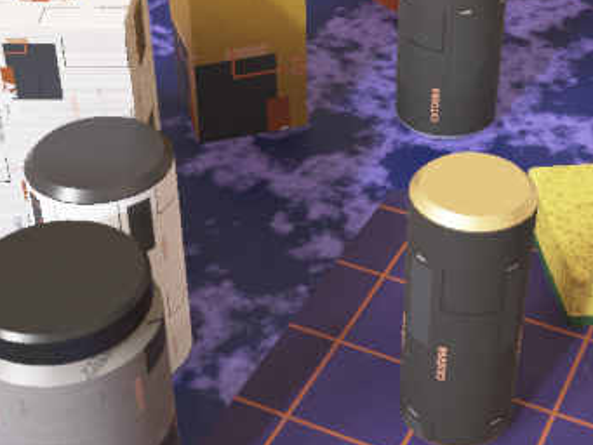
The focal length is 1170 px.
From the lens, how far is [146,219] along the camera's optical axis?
0.513 m

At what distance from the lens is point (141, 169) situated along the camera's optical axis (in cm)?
50.9

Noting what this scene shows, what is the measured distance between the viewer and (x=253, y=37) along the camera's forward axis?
706 mm

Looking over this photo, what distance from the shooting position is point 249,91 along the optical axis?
72.8 cm

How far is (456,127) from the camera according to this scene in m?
0.730

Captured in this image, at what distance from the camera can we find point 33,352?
0.413 m

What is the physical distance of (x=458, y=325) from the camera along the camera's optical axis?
1.600ft

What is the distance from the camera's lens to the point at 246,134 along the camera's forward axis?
2.450 ft

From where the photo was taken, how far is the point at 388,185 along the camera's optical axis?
0.703 metres

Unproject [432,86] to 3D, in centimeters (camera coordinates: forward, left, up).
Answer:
(71.5, -8.4, 8.4)
